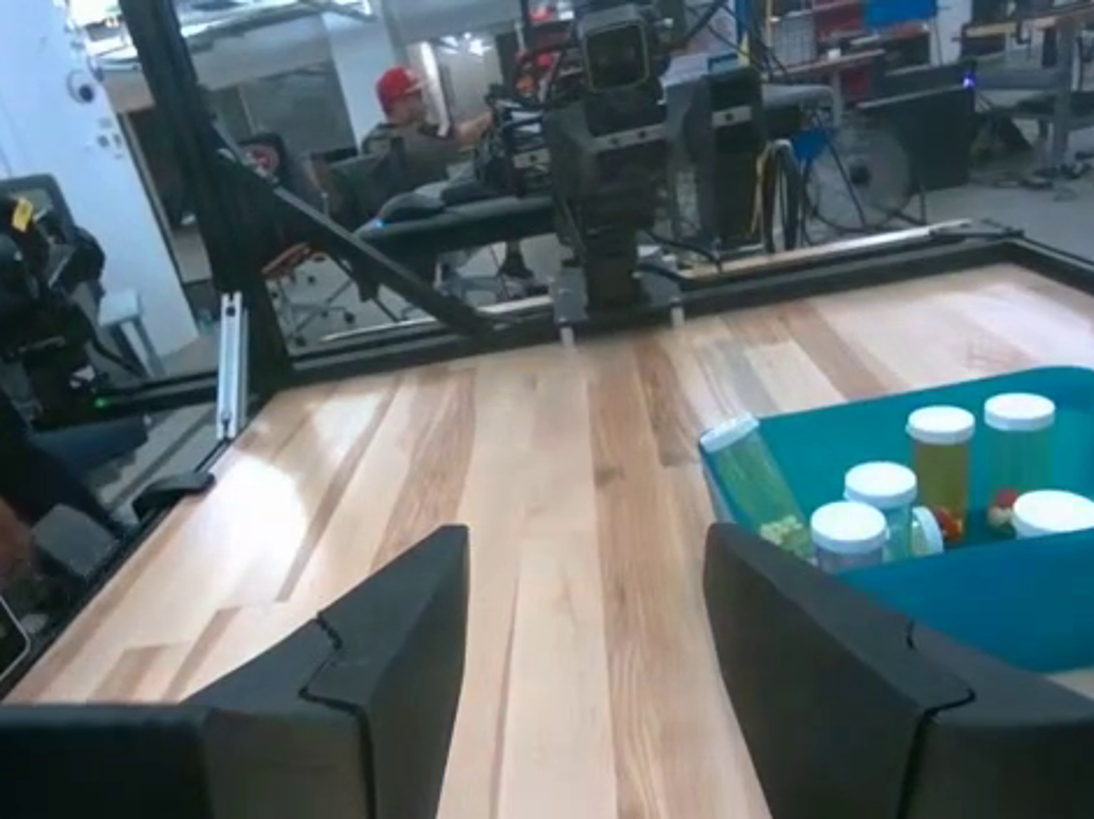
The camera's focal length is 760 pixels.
Which way should I push the pill bottle at 848,524 to get it farther from the white cap at 1050,513: right or left, from the camera's view?
A. left
B. right
A.
In the camera image, which way should you not move to go from the white cap at 1050,513 toward the pill bottle at 848,524, left or right?
A. left
B. right
B.
